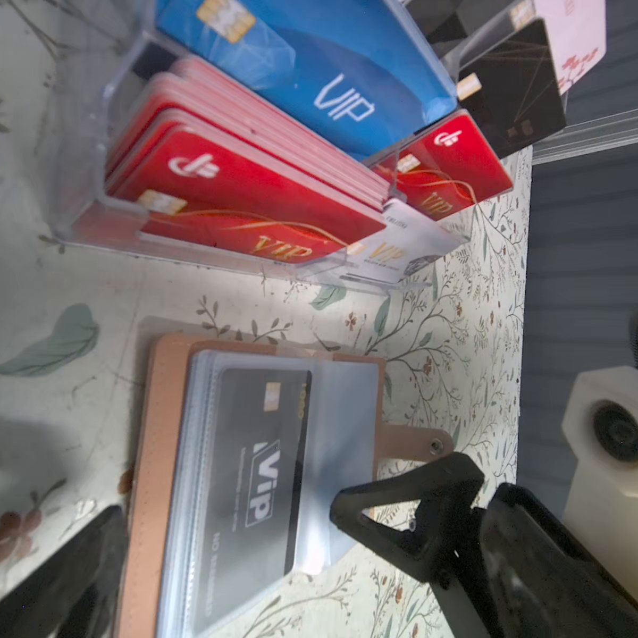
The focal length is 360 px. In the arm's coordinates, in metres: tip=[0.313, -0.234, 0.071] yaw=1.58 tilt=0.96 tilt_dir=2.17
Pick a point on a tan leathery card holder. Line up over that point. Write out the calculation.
Tan leathery card holder: pixel (161, 420)
Where the gripper would land: (194, 477)
Error right in the picture ≈ -0.010 m
Error up in the picture ≈ 0.020 m
Picture right, in the arm's axes = (cos(yaw), sin(yaw)) = (cos(1.58), sin(1.58)) = (-0.009, 1.000)
Picture up, in the arm's axes = (-sin(yaw), cos(yaw)) = (-1.000, -0.009)
Move = error right × picture right + error up × picture up = -0.010 × (-0.009, 1.000) + 0.020 × (-1.000, -0.009) = (-0.020, -0.010) m
Goal = tip + move = (0.313, -0.234) + (-0.020, -0.010) = (0.293, -0.244) m
Distance to move = √((-0.020)² + (-0.010)²) = 0.022 m
Lined up already (within 0.02 m)? 0.022 ≥ 0.02, so no
